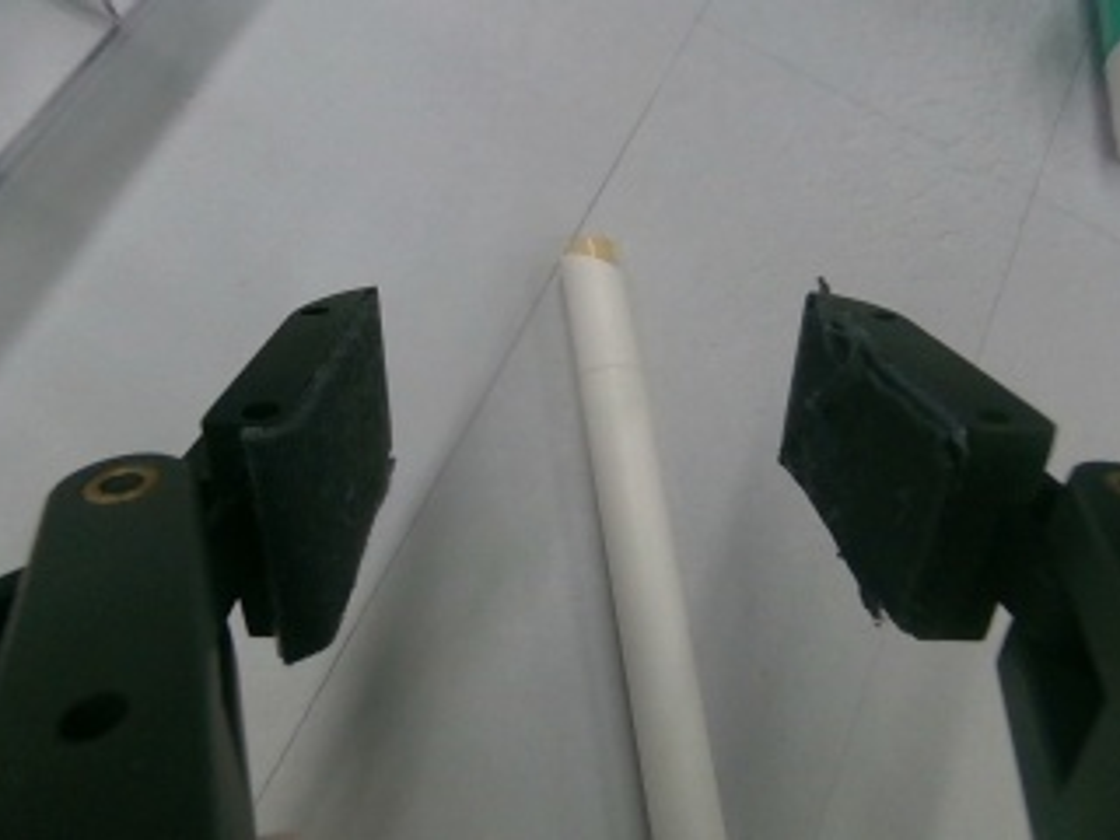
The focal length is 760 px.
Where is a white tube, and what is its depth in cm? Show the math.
Pixel: (670, 729)
Opposite edges: (607, 546), (669, 535)
Size in the image = √((669 - 607)² + (546 - 535)²) = 63 px
Physical size ≈ 1.2 cm
Distance from the camera = focal length × physical size / size in the image = 760 × 1.2 / 63 = 14.5 cm
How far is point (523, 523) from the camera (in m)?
0.15
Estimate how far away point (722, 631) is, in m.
0.15
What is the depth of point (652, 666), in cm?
13.6
